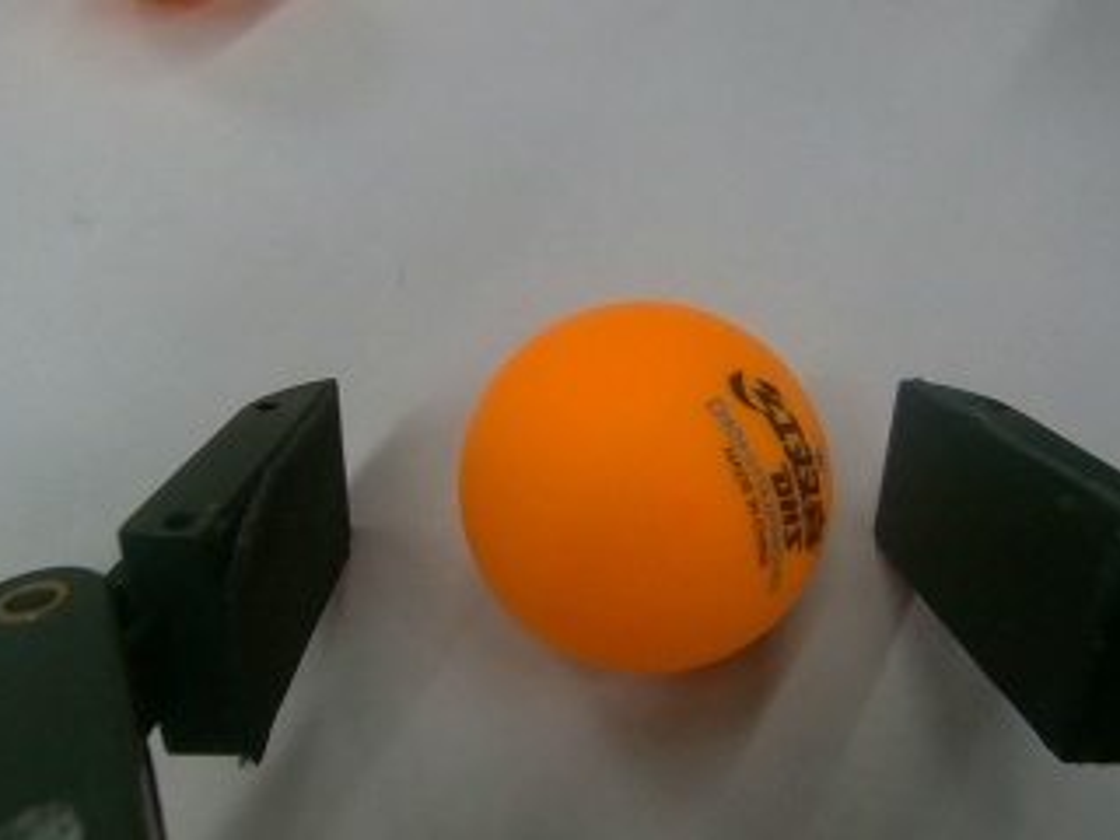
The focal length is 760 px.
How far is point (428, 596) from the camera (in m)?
0.099
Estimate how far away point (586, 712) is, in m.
0.093
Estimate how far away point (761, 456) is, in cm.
6.8
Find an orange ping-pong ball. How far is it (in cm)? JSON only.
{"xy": [645, 484], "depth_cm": 6.7}
